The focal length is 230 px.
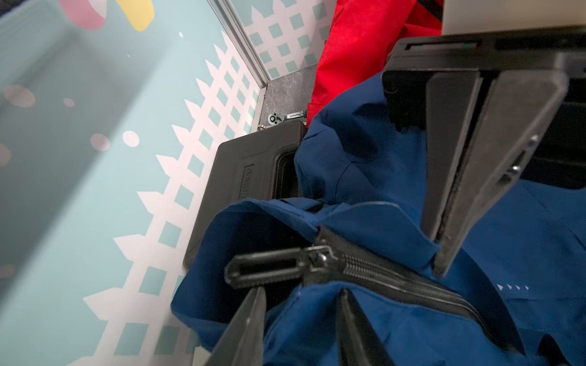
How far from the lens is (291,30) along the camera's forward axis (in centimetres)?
56.5

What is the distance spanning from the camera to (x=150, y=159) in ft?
1.105

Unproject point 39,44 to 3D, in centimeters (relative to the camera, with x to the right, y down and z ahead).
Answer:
(-26.8, -13.8, 24.2)

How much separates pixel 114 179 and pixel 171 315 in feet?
0.630

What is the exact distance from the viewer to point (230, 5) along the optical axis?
53.0cm

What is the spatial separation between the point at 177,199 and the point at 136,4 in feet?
0.956

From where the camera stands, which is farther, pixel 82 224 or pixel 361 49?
pixel 361 49

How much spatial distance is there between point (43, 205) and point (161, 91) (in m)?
0.213

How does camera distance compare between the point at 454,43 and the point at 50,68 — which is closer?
the point at 454,43

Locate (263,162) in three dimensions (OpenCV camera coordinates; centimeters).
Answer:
(-4.8, -3.4, 37.6)

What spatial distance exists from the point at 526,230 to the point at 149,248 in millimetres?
442

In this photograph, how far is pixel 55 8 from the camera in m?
0.258

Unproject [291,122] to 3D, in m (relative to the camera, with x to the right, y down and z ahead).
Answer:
(-0.002, -0.102, 0.398)

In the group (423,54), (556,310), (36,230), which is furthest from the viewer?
(36,230)

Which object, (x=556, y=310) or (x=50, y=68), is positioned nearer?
(x=556, y=310)

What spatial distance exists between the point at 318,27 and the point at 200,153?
0.414 meters

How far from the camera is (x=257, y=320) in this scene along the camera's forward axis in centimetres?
7.8

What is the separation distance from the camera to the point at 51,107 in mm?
245

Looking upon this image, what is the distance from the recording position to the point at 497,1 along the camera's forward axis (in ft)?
0.285

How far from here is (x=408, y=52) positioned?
4.66 inches

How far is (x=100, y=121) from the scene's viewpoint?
0.284m

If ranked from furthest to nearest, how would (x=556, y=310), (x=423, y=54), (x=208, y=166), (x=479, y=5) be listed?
(x=208, y=166) → (x=556, y=310) → (x=423, y=54) → (x=479, y=5)

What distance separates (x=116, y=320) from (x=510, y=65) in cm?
39.6
